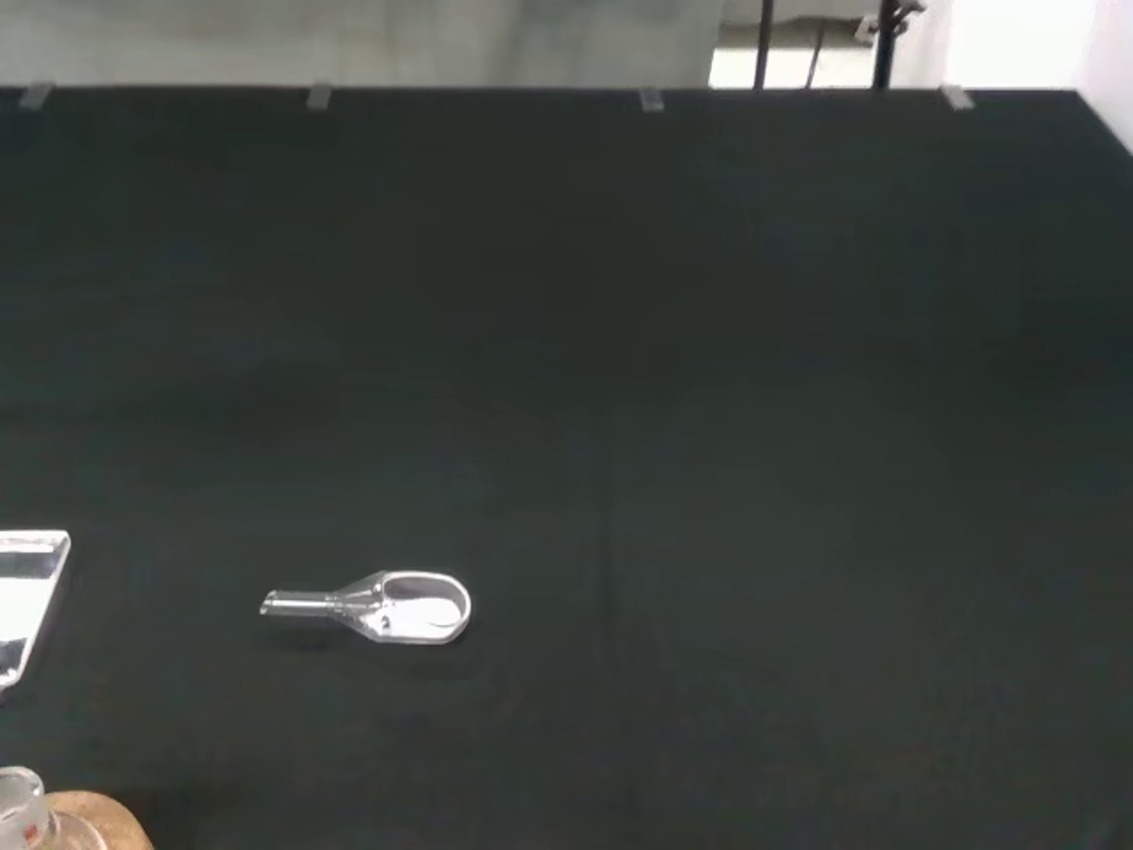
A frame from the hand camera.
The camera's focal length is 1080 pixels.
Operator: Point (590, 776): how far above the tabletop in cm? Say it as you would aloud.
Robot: zero centimetres
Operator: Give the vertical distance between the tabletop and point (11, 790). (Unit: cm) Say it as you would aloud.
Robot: eight centimetres
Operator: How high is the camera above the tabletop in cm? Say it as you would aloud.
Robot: forty-six centimetres
